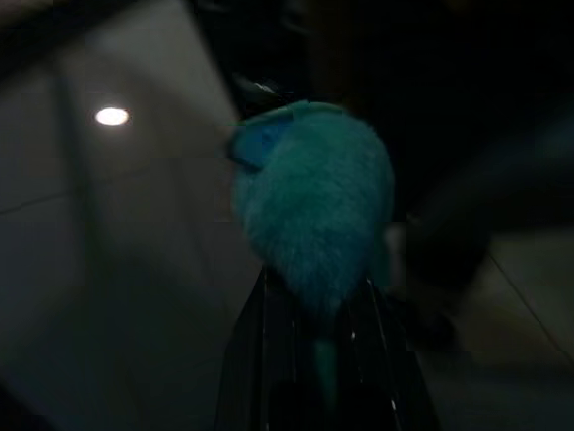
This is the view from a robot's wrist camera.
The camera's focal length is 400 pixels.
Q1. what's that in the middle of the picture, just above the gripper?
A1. it's a fluffy teal thing that looks like a pompom or a small plush toy.

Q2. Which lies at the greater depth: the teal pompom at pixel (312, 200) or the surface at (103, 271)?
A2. the surface at (103, 271)

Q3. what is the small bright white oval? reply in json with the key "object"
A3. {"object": "light reflection"}

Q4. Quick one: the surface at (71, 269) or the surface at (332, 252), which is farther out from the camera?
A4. the surface at (71, 269)

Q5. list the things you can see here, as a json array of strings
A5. ["fluffy teal object", "black gripper", "tiled floor", "bright light reflection"]

